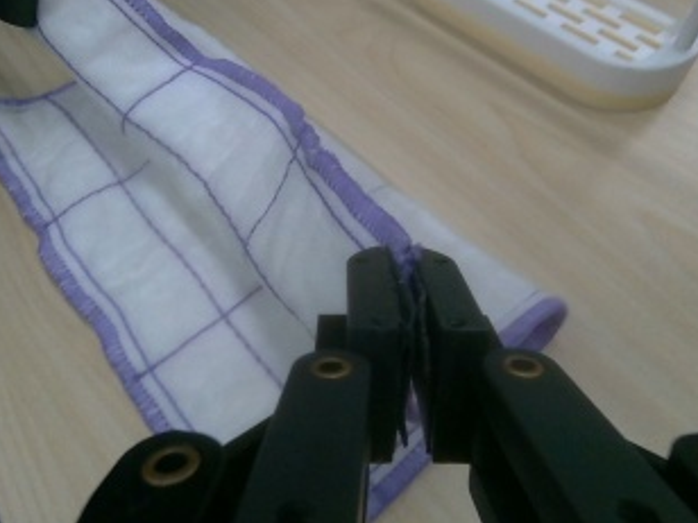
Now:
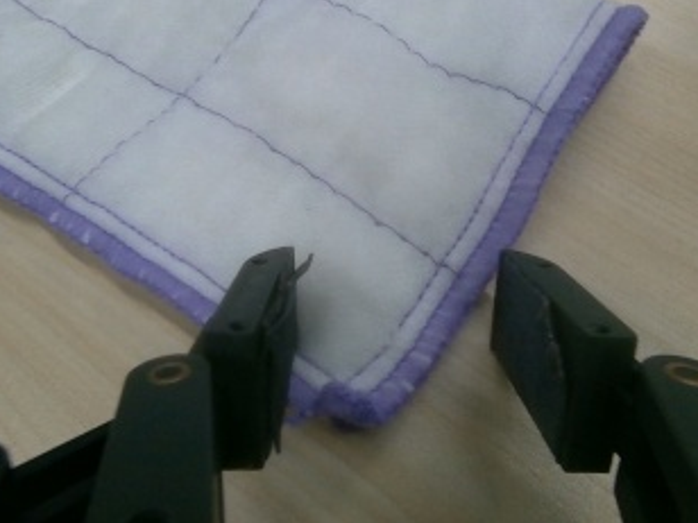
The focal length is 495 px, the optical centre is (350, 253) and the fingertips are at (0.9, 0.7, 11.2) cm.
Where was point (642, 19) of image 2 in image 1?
[560, 311]
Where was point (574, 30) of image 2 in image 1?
[521, 297]
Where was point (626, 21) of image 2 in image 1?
[547, 314]
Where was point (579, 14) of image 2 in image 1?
[524, 290]
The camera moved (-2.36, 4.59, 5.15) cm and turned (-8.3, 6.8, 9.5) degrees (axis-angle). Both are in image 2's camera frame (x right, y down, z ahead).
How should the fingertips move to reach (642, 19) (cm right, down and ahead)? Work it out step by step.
In image 1: (560, 311)
Lens distortion: small
With the camera's turn undone = (560, 311) rotated by (8.3, -6.8, -9.5) degrees = (494, 209)
Shift in y = 209 - 19 = 190 px
Pixels from centre = 209 - 253 = -44 px
Depth = (focal length * move down - pixels from centre * move ahead) / shift = (495 * 4.59 - (-44) * 5.15) / 190 = (2272.05 - (-226.6)) / 190 = 2498.65 / 190 = 13.2 cm
Right of the camera = (x - centre x) * depth / focal length = (642 - 350) * 13.2 / 495 = 7.8 cm
Down from the camera = (y - centre y) * depth / focal length = (19 - 253) * 13.2 / 495 = -6.2 cm
From the fingertips = (right, down, depth) - fingertips = (7.8, -6.2, 13.2) - (0.9, 0.7, 11.2) = (6.9, -6.9, 2.0) cm
Between the fingers? no
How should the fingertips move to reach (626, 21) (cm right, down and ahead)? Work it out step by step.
In image 1: (547, 314)
Lens distortion: small
With the camera's turn undone = (547, 314) rotated by (8.3, -6.8, -9.5) degrees = (483, 214)
Shift in y = 214 - 21 = 193 px
Pixels from centre = 214 - 253 = -39 px
Depth = (focal length * move down - pixels from centre * move ahead) / shift = (495 * 4.59 - (-39) * 5.15) / 193 = (2272.05 - (-200.85)) / 193 = 2472.9 / 193 = 12.8 cm
Right of the camera = (x - centre x) * depth / focal length = (626 - 350) * 12.8 / 495 = 7.1 cm
Down from the camera = (y - centre y) * depth / focal length = (21 - 253) * 12.8 / 495 = -6.0 cm
From the fingertips = (right, down, depth) - fingertips = (7.1, -6.0, 12.8) - (0.9, 0.7, 11.2) = (6.2, -6.7, 1.6) cm
Between the fingers? no
